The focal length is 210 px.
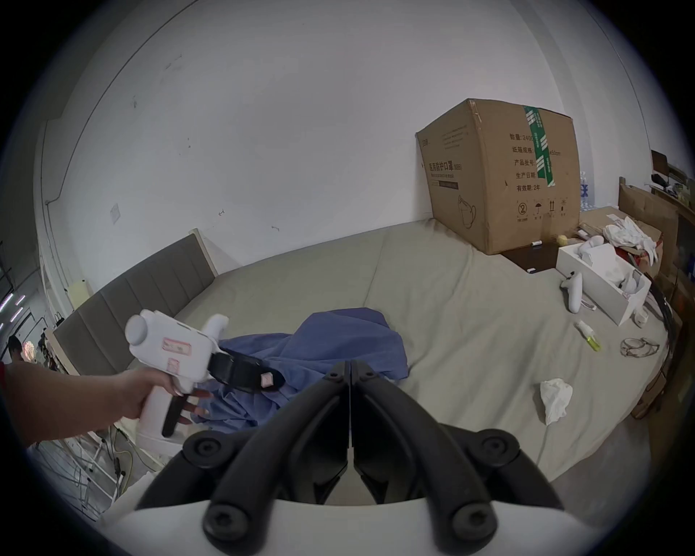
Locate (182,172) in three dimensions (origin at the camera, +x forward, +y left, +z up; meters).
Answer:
(0.982, 1.127, 0.725)

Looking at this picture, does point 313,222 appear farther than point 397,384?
Yes

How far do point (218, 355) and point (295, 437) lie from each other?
264 millimetres

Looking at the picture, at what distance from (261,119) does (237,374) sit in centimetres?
124.8

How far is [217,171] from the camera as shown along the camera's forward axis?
1001 mm

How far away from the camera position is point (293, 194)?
1077 mm

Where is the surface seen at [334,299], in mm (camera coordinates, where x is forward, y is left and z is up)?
(577, 37, -60)

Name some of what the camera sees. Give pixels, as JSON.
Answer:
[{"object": "small tube", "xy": [589, 334]}, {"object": "white controller", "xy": [573, 293]}, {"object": "open white box", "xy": [601, 286]}, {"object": "padded headboard", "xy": [130, 299]}, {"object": "crumpled tissue", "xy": [554, 399]}]

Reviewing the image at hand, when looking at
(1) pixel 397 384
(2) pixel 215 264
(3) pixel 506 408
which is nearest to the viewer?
(3) pixel 506 408

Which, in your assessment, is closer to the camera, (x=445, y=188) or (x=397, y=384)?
(x=397, y=384)

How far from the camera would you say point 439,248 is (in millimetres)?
693

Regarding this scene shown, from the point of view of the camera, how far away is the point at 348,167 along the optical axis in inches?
39.45

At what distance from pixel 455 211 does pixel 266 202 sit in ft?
3.300

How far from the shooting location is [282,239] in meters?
1.200

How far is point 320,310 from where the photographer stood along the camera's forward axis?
543 mm

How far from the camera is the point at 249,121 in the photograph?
86.4 centimetres

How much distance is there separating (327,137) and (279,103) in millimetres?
359

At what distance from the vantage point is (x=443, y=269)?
1.837ft
